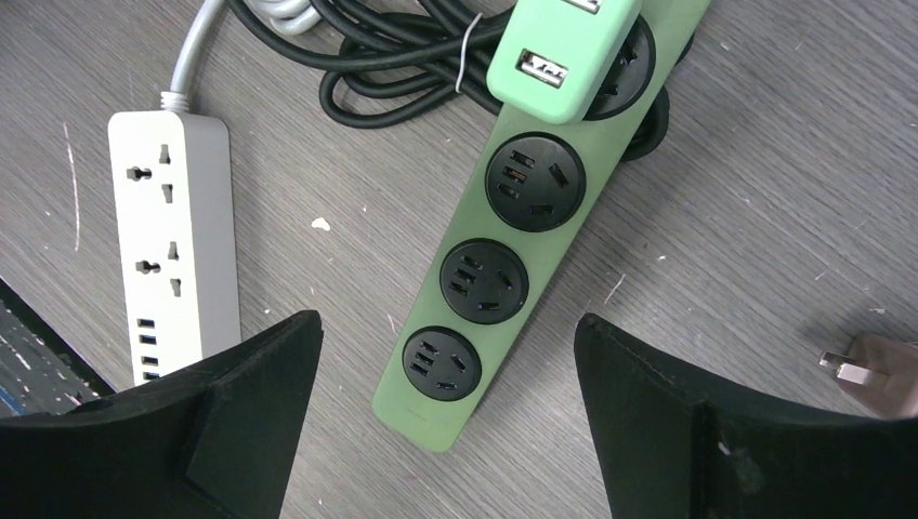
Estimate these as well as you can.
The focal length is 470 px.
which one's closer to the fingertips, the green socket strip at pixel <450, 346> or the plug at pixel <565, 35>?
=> green socket strip
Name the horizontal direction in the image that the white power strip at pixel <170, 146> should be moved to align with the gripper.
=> right
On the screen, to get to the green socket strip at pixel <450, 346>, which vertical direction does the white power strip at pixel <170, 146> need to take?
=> down
